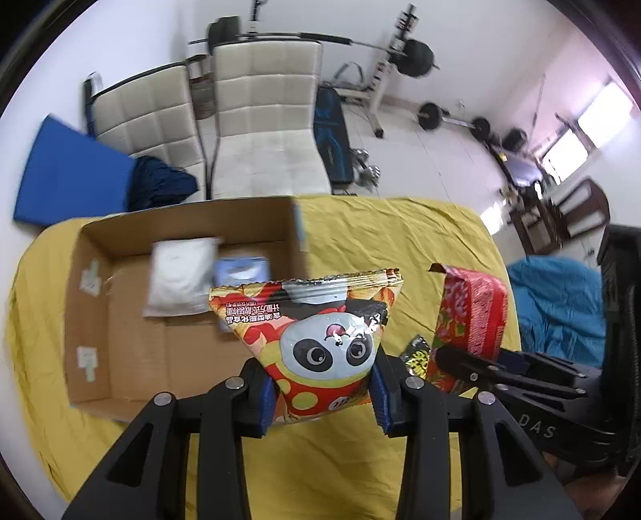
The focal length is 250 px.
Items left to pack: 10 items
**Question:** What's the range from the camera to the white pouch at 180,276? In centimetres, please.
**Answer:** 28.3 centimetres

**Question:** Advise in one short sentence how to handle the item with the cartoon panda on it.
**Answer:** Grip it gently so the packaging doesn't burst and the contents aren't crushed.

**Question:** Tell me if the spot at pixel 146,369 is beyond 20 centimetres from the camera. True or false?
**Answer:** true

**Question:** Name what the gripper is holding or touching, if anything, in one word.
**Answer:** Bag

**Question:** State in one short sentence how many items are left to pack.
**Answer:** There are 10 items left to pack.

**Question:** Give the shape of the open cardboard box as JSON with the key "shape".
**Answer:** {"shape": "rectangular"}

